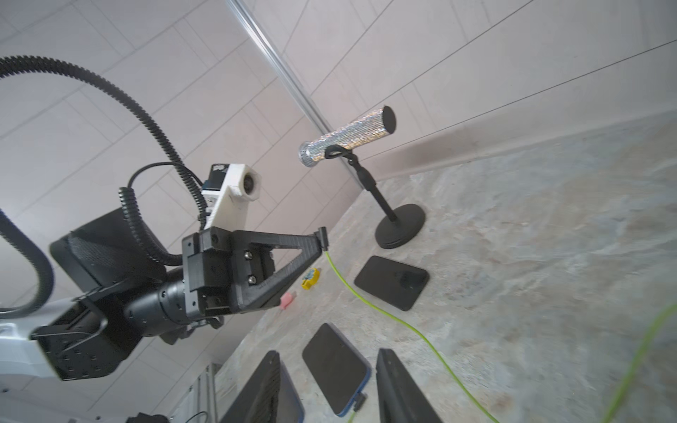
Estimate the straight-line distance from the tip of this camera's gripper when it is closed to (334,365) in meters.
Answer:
0.321

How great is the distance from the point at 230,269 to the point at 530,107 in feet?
1.662

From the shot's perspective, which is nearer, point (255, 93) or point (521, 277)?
point (521, 277)

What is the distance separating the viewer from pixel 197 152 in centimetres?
66.1

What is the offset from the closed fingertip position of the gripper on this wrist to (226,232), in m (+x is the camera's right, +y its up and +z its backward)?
(-0.101, 0.043, -0.139)

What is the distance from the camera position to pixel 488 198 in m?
0.404

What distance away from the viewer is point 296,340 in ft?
1.628

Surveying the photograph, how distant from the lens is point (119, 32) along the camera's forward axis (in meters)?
0.577

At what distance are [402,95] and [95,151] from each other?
0.732 metres

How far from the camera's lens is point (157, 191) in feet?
2.046

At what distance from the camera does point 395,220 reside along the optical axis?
20.21 inches

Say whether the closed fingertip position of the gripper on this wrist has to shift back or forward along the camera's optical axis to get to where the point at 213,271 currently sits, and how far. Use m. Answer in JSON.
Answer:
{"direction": "forward", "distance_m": 0.120}

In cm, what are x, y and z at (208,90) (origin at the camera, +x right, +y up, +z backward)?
(-33.3, 34.9, -66.4)

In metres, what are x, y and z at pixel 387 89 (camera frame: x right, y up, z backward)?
(0.138, 0.293, -0.550)

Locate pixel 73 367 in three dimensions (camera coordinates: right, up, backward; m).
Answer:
(-0.247, -0.129, -0.229)

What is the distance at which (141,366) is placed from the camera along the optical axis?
625 mm

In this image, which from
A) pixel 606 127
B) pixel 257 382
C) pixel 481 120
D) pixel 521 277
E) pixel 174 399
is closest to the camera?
pixel 257 382

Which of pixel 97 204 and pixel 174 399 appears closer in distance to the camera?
pixel 97 204

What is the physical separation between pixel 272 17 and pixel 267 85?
156mm

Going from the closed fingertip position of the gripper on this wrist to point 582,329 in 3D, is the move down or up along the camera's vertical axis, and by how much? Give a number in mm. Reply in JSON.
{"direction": "down", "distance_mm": 38}

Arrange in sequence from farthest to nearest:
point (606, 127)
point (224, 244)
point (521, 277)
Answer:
point (606, 127) → point (521, 277) → point (224, 244)

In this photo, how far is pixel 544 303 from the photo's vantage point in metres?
0.249

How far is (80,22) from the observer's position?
54.8 centimetres

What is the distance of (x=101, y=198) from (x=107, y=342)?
0.512 m

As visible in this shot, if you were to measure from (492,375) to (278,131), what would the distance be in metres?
0.737

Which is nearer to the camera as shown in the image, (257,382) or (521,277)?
(257,382)

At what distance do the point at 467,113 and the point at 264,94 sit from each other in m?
0.563
